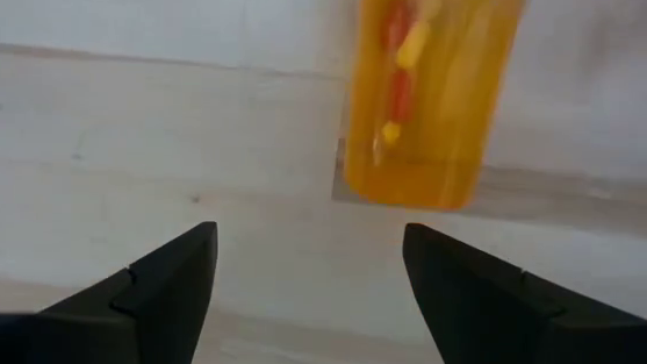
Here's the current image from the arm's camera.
Sideways adjustment for the orange pill bottle? Answer: 1.6 inches right.
how far forward along the gripper's pointing direction is the orange pill bottle relative to the finger tips Answer: 1.2 inches.
Vertically, in the gripper's view, how far is the orange pill bottle from the jaws' center line? Answer: 1.6 inches up.
